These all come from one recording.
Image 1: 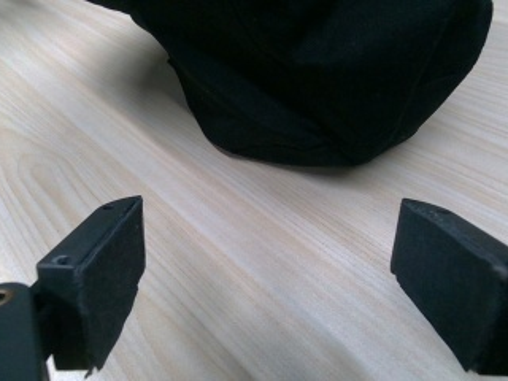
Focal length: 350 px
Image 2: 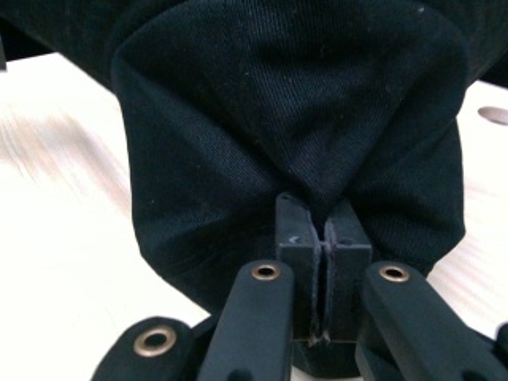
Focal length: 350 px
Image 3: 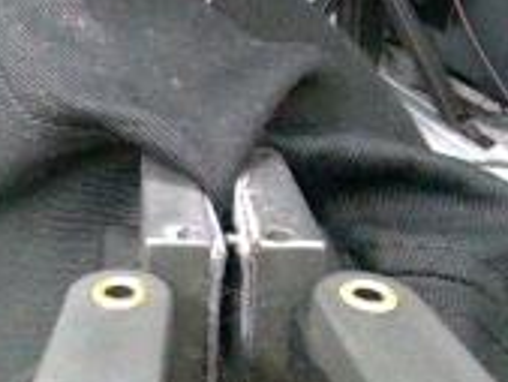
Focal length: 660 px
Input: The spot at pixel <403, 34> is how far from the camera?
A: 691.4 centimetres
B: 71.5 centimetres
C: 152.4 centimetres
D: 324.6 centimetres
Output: C: 152.4 centimetres
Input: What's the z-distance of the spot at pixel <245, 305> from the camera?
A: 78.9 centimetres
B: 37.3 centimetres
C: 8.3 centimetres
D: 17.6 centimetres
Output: C: 8.3 centimetres
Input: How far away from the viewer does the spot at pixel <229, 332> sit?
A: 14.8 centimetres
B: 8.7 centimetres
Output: B: 8.7 centimetres
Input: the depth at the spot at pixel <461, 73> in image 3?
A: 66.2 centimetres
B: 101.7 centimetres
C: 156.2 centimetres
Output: C: 156.2 centimetres
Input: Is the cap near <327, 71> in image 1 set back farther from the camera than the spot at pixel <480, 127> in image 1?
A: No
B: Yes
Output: A: No
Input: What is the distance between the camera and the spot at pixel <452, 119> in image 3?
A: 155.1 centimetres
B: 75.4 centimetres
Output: A: 155.1 centimetres
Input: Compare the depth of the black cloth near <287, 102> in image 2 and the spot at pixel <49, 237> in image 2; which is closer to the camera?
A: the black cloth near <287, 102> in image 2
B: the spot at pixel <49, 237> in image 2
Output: A: the black cloth near <287, 102> in image 2
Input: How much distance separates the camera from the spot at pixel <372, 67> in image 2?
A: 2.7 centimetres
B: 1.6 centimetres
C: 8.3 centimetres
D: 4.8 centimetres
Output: C: 8.3 centimetres
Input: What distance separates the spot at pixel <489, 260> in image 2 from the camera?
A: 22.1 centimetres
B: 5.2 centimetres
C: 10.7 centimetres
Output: A: 22.1 centimetres
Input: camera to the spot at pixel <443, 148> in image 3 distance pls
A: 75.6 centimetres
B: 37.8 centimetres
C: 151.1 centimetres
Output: C: 151.1 centimetres
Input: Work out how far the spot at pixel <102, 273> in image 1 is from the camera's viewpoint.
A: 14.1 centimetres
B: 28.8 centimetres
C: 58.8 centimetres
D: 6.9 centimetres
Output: D: 6.9 centimetres
